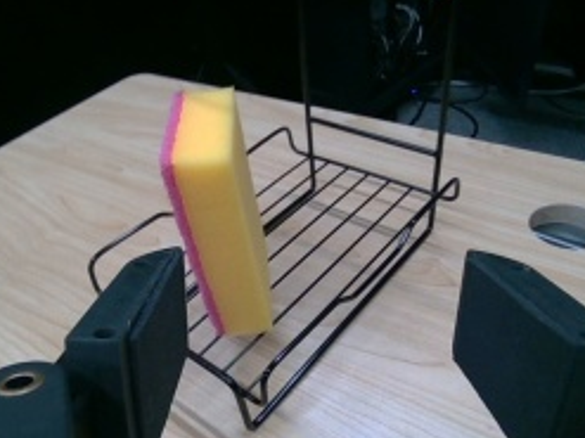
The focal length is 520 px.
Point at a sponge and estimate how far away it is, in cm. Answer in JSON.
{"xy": [202, 155], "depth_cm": 20.5}
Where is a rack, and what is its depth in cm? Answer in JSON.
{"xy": [346, 216], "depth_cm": 39.7}
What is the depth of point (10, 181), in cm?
51.1
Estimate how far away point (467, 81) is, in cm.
190.9
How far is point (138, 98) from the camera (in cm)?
61.9
